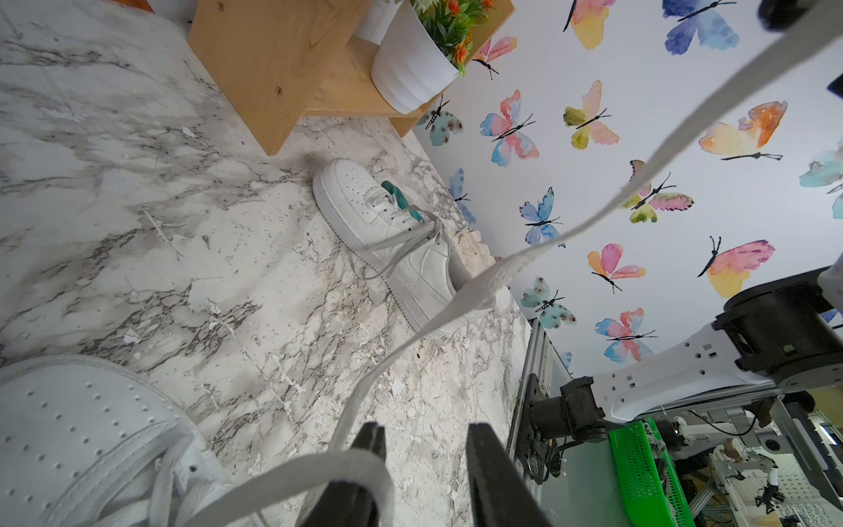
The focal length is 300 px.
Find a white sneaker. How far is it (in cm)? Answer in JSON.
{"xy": [405, 247], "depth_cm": 37.6}
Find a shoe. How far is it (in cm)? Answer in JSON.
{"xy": [98, 438], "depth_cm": 14.1}
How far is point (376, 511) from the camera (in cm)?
7.0
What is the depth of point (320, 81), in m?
0.310
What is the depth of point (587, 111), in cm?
63.8
